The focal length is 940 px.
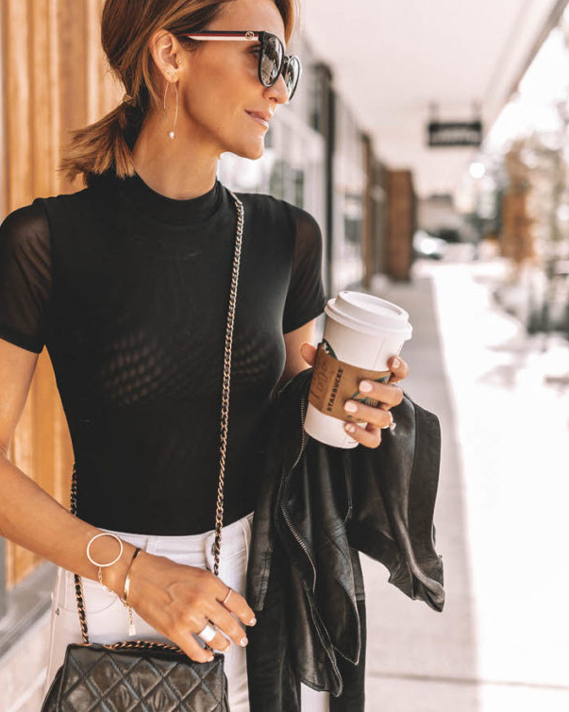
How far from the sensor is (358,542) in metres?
1.49

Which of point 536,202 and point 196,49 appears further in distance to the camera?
point 536,202

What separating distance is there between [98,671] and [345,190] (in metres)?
14.9

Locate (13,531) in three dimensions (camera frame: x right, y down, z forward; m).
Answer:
(-0.36, 0.23, 1.23)

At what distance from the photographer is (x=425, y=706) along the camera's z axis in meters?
3.31

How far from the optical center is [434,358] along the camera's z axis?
12423 millimetres

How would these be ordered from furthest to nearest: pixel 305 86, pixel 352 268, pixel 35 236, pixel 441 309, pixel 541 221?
pixel 441 309, pixel 352 268, pixel 541 221, pixel 305 86, pixel 35 236

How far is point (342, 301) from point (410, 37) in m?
10.4

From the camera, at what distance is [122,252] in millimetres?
1350

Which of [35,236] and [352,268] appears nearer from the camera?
[35,236]

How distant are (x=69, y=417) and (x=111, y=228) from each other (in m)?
0.29

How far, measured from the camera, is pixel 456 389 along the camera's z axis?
9859 mm

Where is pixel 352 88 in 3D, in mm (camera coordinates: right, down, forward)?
(1029, -4062, 14563)

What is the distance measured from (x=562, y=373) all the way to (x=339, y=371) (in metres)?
9.76

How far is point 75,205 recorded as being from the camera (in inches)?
53.2

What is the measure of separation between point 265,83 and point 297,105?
8.96 metres

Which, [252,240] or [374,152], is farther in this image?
[374,152]

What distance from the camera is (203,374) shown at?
1.38 metres

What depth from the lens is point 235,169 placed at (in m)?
6.38

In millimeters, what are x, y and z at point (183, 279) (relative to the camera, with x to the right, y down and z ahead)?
(-148, -111, 1379)

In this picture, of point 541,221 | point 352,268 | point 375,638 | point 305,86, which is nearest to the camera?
point 375,638

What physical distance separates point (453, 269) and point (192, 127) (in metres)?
47.5

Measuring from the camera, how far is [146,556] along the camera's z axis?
121 centimetres
